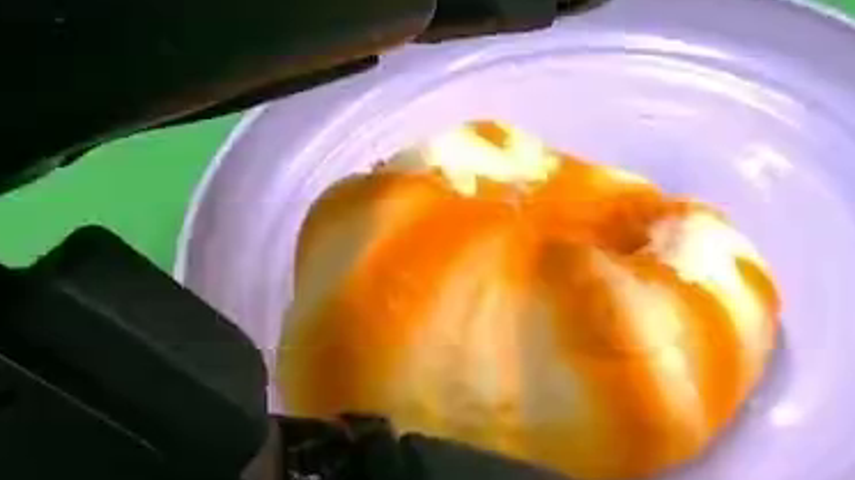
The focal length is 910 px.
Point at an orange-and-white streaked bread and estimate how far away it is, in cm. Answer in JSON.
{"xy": [504, 292], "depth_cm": 17.3}
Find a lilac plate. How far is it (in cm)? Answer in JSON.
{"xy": [755, 102], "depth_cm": 26.0}
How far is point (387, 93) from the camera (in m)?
0.271
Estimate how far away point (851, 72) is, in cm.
25.1
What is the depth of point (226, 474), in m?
0.088
